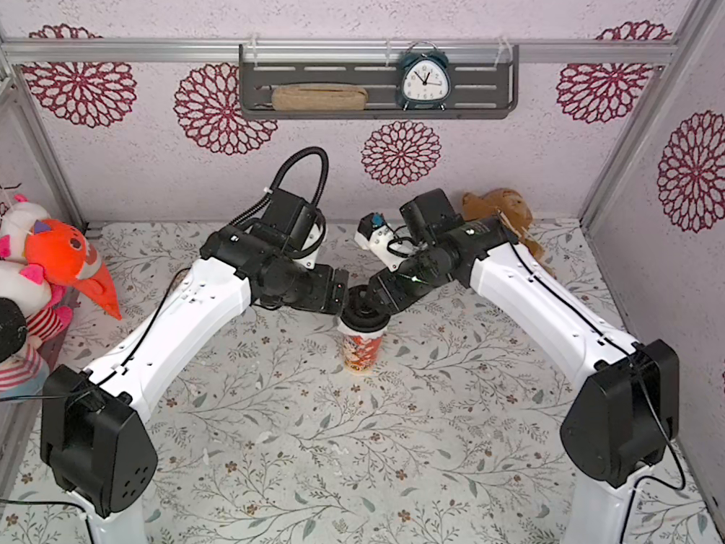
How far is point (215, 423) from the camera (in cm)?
93.6
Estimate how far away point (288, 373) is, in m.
0.998
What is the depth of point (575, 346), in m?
0.523
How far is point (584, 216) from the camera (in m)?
1.257
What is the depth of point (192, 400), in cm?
96.1
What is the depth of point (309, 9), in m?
0.914
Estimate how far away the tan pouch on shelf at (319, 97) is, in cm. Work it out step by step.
True size ≈ 16.7 cm
Edges: (270, 97), (368, 97)
Apparent size = 368 - 270 = 98 px
Focal length ≈ 540 px
Distance = focal length · true size / apparent size = 540 · 16.7 / 98 = 92.0 cm
